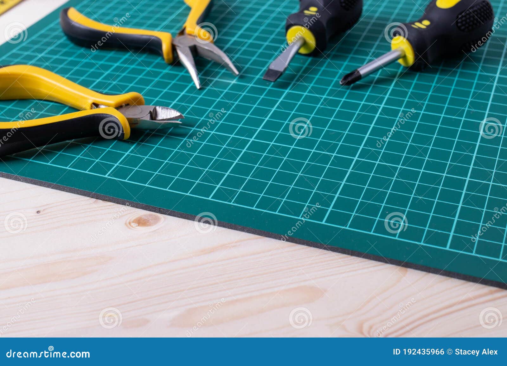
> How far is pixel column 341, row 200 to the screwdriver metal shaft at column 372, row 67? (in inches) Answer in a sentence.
distance from pixel column 341, row 200 to the screwdriver metal shaft at column 372, row 67 is roughly 3.8in
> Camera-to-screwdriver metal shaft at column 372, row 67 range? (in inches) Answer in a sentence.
The screwdriver metal shaft at column 372, row 67 appears at a camera distance of 17.7in.
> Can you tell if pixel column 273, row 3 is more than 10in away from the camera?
yes
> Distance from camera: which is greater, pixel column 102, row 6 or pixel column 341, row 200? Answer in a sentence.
Seen from the camera, of pixel column 102, row 6 and pixel column 341, row 200 the further one is pixel column 102, row 6.
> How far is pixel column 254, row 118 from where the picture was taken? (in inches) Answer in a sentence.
The z-distance from the camera to pixel column 254, row 118 is 17.0in.
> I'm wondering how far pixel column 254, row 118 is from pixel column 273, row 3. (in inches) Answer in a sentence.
distance from pixel column 273, row 3 to pixel column 254, row 118 is roughly 5.1in
